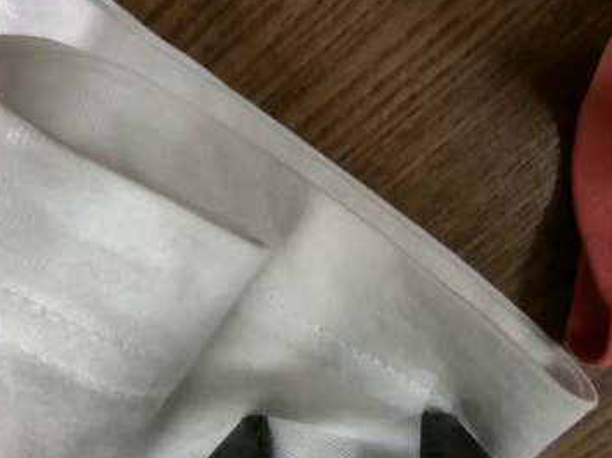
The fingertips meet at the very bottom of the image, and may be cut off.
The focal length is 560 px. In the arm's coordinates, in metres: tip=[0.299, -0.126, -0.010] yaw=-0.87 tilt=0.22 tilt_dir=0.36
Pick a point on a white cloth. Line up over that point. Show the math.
White cloth: at (211, 237)
Spot straight below the gripper: (359, 429)
Error right in the picture ≈ -0.023 m
Error up in the picture ≈ 0.034 m
Picture right, in the arm's axes = (cos(yaw), sin(yaw)) = (cos(-0.87), sin(-0.87)) = (0.645, -0.764)
Picture up, in the arm's axes = (-sin(yaw), cos(yaw)) = (0.764, 0.645)
Move = error right * picture right + error up * picture up = -0.023 * (0.645, -0.764) + 0.034 * (0.764, 0.645) = (0.011, 0.040) m
Goal = tip + move = (0.299, -0.126) + (0.011, 0.040) = (0.310, -0.086) m
Length of the move = sqrt(0.011^2 + 0.040^2) = 0.041 m
Lined up already (within 0.02 m)? 0.041 >= 0.02, so no
